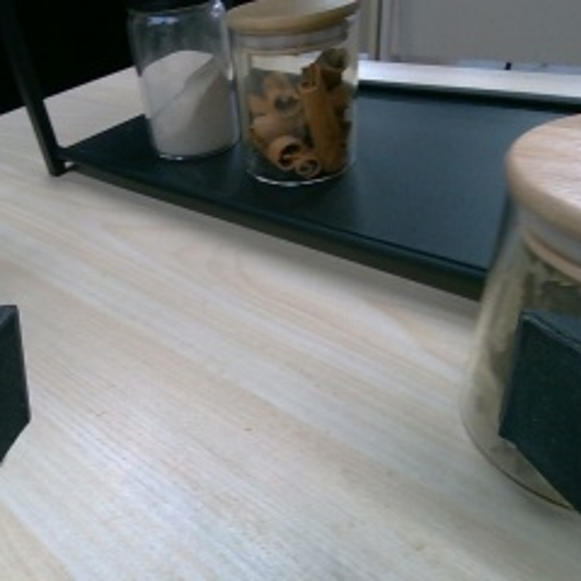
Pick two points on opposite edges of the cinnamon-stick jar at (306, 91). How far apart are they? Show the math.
Physical span ≈ 5.7 cm
Edge pixels: (238, 91), (354, 91)
Span in pixels = 354 − 238 = 116 px
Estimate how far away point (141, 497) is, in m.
0.153
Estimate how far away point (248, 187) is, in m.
0.282
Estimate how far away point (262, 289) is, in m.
0.229
